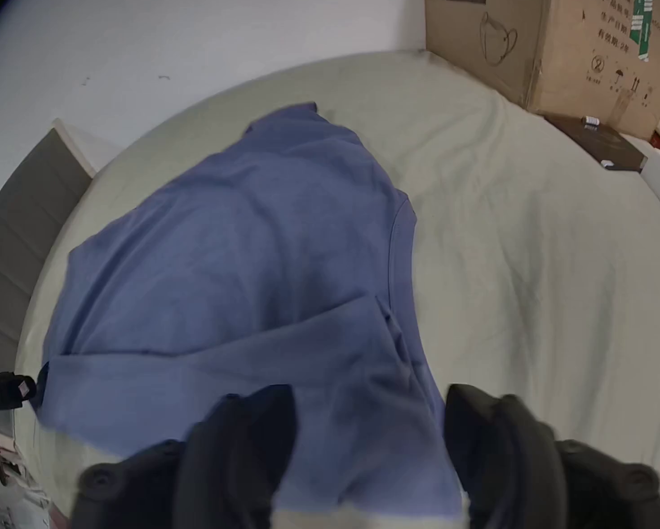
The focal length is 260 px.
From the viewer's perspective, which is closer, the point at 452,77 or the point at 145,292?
the point at 145,292

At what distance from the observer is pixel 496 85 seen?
0.375m

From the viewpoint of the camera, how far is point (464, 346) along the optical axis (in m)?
0.149

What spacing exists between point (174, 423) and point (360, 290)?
0.708 ft

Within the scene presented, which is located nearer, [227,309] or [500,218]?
[500,218]

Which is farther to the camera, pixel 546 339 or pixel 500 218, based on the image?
pixel 500 218

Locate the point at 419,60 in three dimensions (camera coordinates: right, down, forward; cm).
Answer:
(22.2, -57.1, 53.3)

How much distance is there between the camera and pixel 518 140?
25.8 cm

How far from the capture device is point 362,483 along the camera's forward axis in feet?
0.436

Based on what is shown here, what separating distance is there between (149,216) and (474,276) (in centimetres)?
40.8

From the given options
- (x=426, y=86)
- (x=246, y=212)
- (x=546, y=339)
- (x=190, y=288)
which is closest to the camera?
(x=546, y=339)

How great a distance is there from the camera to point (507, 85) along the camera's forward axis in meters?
0.343

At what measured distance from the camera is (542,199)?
7.79 inches

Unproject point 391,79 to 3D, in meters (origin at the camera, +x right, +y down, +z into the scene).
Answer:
(0.114, -0.394, 0.441)

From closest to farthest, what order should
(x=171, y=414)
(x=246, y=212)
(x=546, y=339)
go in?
(x=546, y=339)
(x=171, y=414)
(x=246, y=212)

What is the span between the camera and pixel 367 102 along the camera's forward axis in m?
0.377

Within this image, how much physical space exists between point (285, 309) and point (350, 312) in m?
0.061

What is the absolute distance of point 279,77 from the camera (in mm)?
625

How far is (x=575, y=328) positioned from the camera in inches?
5.01

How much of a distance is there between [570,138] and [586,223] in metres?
0.228

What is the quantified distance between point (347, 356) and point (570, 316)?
183 millimetres

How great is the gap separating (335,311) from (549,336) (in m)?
0.169

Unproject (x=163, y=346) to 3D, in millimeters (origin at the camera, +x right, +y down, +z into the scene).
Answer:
(-181, 82, 229)
